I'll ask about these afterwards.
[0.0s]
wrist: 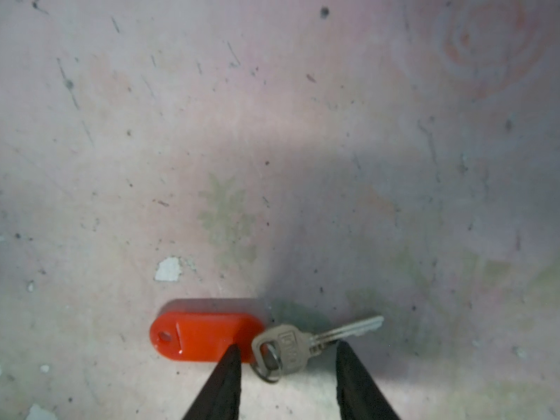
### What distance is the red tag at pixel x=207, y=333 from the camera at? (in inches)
3.7

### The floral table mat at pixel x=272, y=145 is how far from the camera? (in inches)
3.5

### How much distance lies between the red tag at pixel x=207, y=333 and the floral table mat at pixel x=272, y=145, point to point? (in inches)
2.9

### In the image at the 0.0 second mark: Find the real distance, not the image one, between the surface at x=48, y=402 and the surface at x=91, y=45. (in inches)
5.7

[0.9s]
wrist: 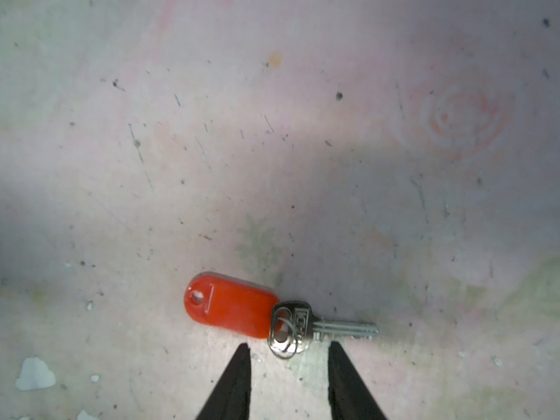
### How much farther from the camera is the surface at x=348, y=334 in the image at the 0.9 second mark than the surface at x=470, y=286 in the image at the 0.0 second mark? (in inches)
0.9

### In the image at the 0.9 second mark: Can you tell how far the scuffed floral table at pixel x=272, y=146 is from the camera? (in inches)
4.4

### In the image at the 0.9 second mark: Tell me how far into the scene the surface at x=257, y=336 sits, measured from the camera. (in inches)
4.5

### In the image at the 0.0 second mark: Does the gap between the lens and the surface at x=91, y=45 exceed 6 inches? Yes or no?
no

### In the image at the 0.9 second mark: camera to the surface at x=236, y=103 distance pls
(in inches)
4.4

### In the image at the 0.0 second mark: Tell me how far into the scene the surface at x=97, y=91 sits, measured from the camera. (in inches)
3.6

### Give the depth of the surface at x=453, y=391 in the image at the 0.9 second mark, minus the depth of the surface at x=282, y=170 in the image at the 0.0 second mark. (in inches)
1.0

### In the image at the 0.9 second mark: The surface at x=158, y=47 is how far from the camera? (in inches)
4.4

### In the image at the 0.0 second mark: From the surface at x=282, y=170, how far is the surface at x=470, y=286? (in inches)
3.4

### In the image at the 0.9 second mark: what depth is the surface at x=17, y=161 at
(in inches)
4.6

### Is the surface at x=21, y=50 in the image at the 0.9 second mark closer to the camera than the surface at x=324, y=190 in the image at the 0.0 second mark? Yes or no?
no

